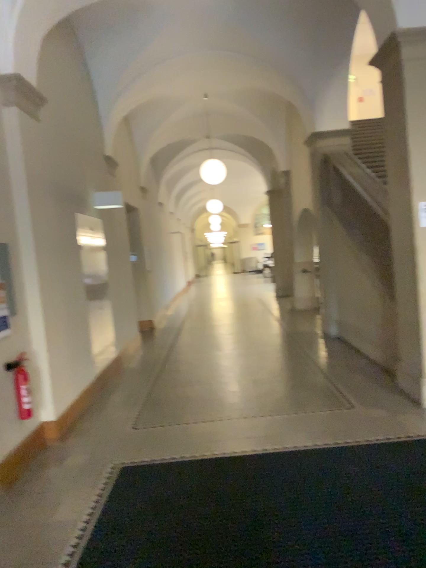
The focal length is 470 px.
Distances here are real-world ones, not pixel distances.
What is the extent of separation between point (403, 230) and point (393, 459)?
6.86 feet

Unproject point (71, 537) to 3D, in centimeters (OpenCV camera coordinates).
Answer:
(-81, 149, 270)

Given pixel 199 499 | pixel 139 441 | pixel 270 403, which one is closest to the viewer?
pixel 199 499

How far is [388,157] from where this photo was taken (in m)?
4.48

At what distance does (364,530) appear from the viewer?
2.52m

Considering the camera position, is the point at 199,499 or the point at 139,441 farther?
the point at 139,441

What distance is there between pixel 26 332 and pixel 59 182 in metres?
1.71

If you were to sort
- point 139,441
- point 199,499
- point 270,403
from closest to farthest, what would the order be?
point 199,499, point 139,441, point 270,403

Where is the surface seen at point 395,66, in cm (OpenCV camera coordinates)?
(163, -188, 417)

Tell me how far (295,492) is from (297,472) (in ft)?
0.86

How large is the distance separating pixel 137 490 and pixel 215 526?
0.71 metres

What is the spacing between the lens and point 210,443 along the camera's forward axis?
3824 mm

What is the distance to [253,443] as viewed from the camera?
375 centimetres

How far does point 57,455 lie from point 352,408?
2621 mm

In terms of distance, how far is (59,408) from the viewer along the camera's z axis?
4.46 metres

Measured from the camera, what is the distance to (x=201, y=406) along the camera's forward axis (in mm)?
4727

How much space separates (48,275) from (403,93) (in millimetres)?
3609

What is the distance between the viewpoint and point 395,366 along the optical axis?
494 centimetres

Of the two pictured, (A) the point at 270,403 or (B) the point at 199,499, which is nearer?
(B) the point at 199,499

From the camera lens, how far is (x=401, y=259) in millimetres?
4465

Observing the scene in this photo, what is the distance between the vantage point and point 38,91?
4.47m

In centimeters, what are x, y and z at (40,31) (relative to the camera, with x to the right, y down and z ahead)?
(-163, -234, 444)
